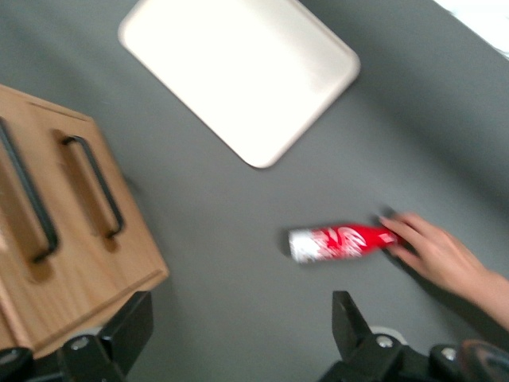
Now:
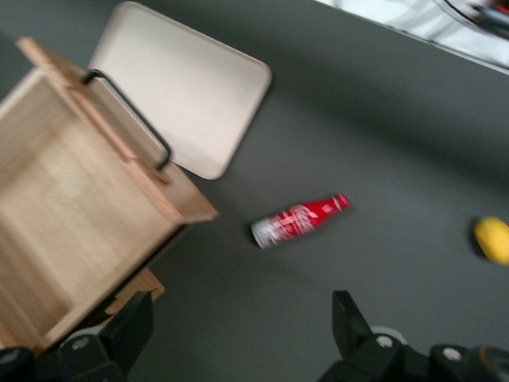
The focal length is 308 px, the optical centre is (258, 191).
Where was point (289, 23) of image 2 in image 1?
[396, 15]
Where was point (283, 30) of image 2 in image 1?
[386, 21]
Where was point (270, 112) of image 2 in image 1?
[345, 111]
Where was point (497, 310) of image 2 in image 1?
out of view
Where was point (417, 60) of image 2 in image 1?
out of view
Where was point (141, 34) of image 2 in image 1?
out of view
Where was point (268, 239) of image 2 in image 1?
[305, 255]
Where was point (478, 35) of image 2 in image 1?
out of view
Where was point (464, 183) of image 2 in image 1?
out of view
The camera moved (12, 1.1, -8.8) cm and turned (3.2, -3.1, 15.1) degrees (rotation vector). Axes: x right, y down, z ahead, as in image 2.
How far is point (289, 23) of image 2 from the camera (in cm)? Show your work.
Same point in image 1: (396, 15)
Lens distortion: small
Without the rotation = (396, 15) rotated by (-3.2, 3.1, -15.1) degrees = (363, 2)
Parallax in x = 363 - 289 = 74 px
Pixels from centre = 363 - 258 = 105 px
Depth = (focal length * move right - pixels from centre * move ahead) / parallax = (308 * 12 - 105 * (-8.8)) / 74 = (3696 - (-924)) / 74 = 4620 / 74 = 62.4 cm
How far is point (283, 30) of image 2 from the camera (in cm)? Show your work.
Same point in image 1: (386, 21)
Lens distortion: small
Without the rotation = (386, 21) rotated by (-3.2, 3.1, -15.1) degrees = (355, 11)
Parallax in x = 355 - 283 = 72 px
Pixels from centre = 355 - 258 = 97 px
Depth = (focal length * move right - pixels from centre * move ahead) / parallax = (308 * 12 - 97 * (-8.8)) / 72 = (3696 - (-853.6)) / 72 = 4549.6 / 72 = 63.2 cm
